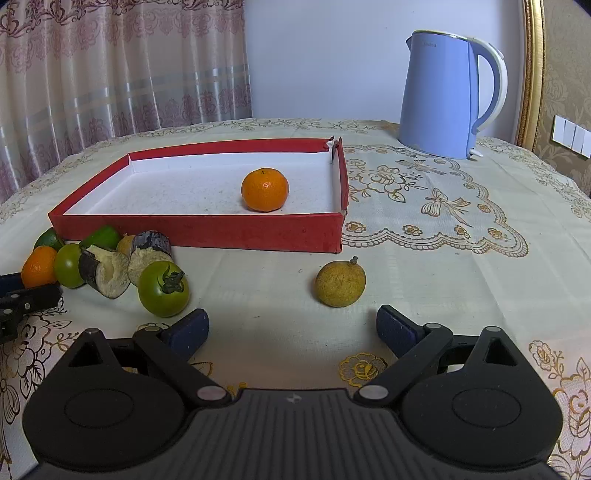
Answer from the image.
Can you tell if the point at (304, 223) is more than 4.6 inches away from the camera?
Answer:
yes
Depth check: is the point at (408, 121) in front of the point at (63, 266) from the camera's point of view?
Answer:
no
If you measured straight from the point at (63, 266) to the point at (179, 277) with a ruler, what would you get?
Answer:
4.4 inches
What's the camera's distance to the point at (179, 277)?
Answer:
5.9 inches
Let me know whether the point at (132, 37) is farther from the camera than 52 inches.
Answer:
no
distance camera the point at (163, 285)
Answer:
5.7 inches
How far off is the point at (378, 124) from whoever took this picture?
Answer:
22.2 inches
